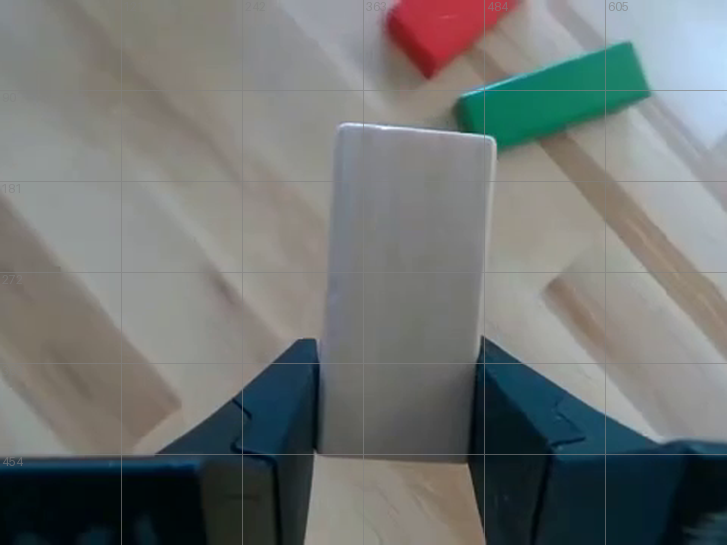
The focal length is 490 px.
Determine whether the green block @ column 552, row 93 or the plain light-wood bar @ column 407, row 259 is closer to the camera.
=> the plain light-wood bar
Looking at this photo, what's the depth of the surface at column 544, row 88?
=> 201 millimetres
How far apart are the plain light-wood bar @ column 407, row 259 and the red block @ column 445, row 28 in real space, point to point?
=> 145 millimetres
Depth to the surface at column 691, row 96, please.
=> 223 millimetres
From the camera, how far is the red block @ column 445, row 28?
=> 196 millimetres
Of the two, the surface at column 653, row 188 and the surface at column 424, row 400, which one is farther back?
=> the surface at column 653, row 188
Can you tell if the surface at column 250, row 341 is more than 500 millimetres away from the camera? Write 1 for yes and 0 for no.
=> 0
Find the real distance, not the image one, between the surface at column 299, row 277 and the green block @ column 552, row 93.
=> 126 millimetres
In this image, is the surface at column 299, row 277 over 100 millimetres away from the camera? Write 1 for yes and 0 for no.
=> 1
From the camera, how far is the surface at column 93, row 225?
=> 188 millimetres
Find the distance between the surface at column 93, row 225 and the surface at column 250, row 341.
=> 78 millimetres
